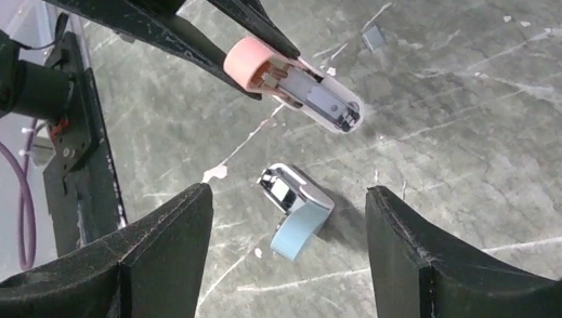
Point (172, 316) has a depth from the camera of 11 centimetres.
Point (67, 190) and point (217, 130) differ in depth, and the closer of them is point (217, 130).
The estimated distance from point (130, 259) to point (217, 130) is 32 centimetres.
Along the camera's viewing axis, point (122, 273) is 8 centimetres out.
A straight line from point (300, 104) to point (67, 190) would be 40 centimetres long.
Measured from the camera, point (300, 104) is 24 centimetres away.
